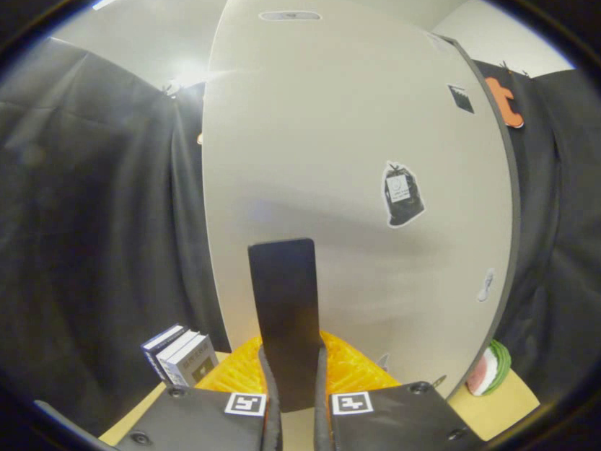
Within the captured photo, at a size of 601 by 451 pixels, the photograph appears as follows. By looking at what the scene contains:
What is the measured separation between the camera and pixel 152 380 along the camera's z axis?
0.543m

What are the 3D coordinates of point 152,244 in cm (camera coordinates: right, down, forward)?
(-53.4, 7.4, 73.4)

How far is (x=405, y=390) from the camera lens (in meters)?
0.058

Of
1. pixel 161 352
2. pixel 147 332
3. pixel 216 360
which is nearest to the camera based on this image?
pixel 161 352

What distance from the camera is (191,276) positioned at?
0.826 m

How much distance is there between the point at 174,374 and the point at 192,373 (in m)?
0.047

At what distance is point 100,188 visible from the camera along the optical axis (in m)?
0.525

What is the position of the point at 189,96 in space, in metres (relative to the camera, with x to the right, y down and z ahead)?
(-0.502, -0.684, 0.837)

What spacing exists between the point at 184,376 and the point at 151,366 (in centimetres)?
39.1

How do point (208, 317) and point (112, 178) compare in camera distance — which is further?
point (208, 317)

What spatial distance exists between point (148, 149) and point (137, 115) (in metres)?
0.175

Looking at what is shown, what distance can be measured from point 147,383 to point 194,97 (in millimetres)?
1343

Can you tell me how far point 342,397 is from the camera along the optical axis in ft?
0.197

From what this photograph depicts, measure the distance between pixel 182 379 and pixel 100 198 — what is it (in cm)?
62.6

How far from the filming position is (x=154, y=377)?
555 millimetres

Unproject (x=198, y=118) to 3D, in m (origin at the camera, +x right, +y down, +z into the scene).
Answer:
(-0.420, -0.516, 0.827)

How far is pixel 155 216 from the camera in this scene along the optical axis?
2.493ft

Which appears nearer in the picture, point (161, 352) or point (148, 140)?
point (161, 352)

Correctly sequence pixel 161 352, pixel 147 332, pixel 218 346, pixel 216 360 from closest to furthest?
pixel 161 352
pixel 216 360
pixel 147 332
pixel 218 346

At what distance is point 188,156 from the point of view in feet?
2.719

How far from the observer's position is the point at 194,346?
452 mm

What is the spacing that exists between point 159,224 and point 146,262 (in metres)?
0.173

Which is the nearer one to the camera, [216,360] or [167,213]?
[216,360]
